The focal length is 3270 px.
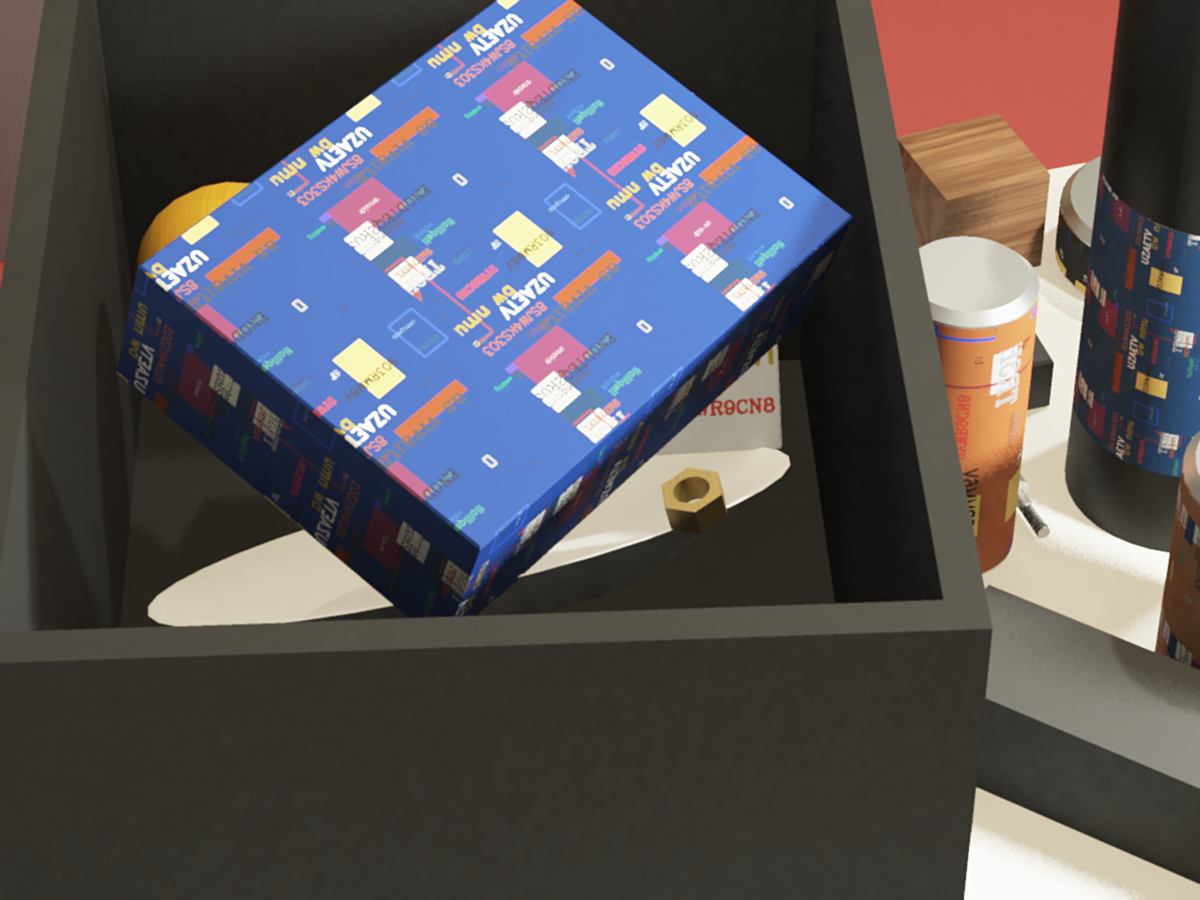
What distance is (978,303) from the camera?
46.93 inches

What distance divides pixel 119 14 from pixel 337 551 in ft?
0.995

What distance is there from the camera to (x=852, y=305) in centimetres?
116.6

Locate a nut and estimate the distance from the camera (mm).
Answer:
[690, 490], 1080 mm

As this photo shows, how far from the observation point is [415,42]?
126.2 centimetres

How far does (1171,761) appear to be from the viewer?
3.737 feet

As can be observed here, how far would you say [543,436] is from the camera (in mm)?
1019

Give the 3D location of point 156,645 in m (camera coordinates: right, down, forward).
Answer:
(-0.127, 0.056, 0.937)

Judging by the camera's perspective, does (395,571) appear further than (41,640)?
Yes

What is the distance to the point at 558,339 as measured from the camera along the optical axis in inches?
41.05

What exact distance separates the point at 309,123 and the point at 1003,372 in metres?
0.292

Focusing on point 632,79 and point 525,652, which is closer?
point 525,652

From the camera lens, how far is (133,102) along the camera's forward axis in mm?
1274

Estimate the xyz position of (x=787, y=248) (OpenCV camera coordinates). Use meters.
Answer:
(0.062, -0.067, 1.088)

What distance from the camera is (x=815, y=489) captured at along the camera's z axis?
51.68 inches

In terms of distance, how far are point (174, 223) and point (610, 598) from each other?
224 mm

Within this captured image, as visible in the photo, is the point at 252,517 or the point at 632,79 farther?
the point at 252,517

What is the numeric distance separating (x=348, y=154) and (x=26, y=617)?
18.5 cm
